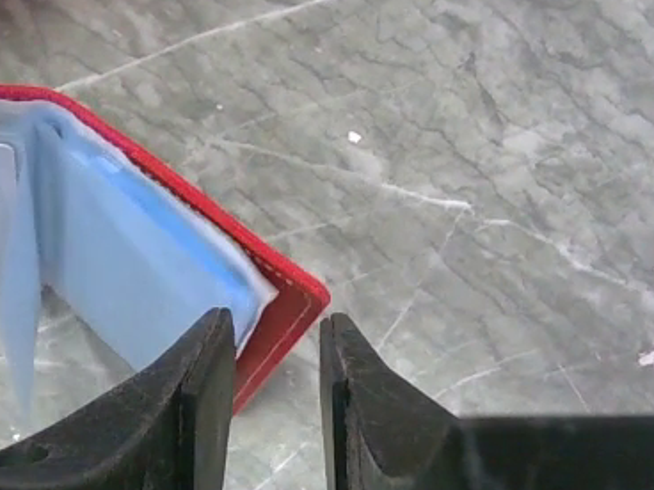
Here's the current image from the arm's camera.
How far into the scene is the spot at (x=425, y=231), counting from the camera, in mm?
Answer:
approx. 245 mm
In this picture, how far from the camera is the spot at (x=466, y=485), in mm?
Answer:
approx. 39 mm
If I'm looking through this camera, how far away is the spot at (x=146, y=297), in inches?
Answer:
approx. 7.3 in
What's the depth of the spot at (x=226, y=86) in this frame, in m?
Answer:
approx. 0.243 m
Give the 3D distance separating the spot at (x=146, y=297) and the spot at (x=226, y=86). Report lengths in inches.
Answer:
approx. 3.6 in
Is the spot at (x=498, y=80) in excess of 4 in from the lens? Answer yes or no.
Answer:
yes
